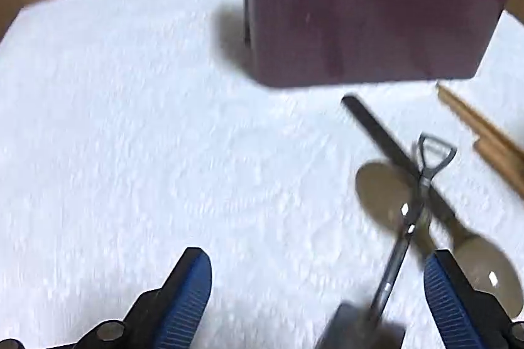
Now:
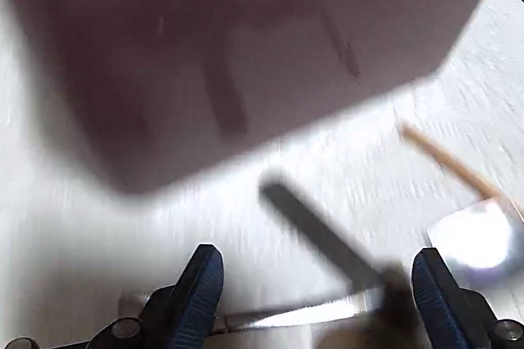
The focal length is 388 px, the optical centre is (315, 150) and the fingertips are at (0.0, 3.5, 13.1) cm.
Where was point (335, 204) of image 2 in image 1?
[383, 115]
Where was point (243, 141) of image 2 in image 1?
[340, 78]
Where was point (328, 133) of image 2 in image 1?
[390, 85]
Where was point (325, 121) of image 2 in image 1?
[390, 81]
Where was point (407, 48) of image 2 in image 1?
[446, 48]
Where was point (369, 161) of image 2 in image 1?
[410, 102]
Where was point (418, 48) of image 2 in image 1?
[452, 47]
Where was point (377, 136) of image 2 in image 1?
[420, 93]
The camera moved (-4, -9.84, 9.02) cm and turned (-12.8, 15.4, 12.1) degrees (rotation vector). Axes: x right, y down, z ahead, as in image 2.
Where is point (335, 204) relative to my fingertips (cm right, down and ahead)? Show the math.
Same point in image 1: (383, 115)
Lens distortion: small
With the camera's turn undone = (383, 115) rotated by (12.8, -15.4, -12.1) degrees = (260, 22)
Shift in y = 22 - 204 = -182 px
Pixels from centre = 22 - 150 = -128 px
Depth = (focal length × move down - pixels from centre × move ahead) / shift = (388 × (-9.84) - (-128) × 9.02) / (-182) = (-3817.92 - (-1154.56)) / (-182) = -2663.36 / (-182) = 14.6 cm
Right of the camera = (x - centre x) × depth / focal length = (335 - 315) × 14.6 / 388 = 0.8 cm
Down from the camera = (y - centre y) × depth / focal length = (204 - 150) × 14.6 / 388 = 2.0 cm
Offset = (right, down, depth) - fingertips = (0.8, 2.0, 14.6) - (0.0, 3.5, 13.1) = (0.8, -1.5, 1.5) cm
Between the fingers? no
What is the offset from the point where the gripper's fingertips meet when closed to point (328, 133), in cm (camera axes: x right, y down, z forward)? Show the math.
Same point in image 1: (390, 85)
Lens distortion: small
With the camera's turn undone = (390, 85) rotated by (12.8, -15.4, -12.1) degrees = (261, -12)
Shift in y = -12 - 133 = -145 px
Pixels from centre = -12 - 150 = -162 px
Depth = (focal length × move down - pixels from centre × move ahead) / shift = (388 × (-9.84) - (-162) × 9.02) / (-145) = (-3817.92 - (-1461.24)) / (-145) = -2356.68 / (-145) = 16.3 cm
Right of the camera = (x - centre x) × depth / focal length = (328 - 315) × 16.3 / 388 = 0.5 cm
Down from the camera = (y - centre y) × depth / focal length = (133 - 150) × 16.3 / 388 = -0.7 cm
Offset = (right, down, depth) - fingertips = (0.5, -0.7, 16.3) - (0.0, 3.5, 13.1) = (0.5, -4.2, 3.2) cm
Between the fingers? no
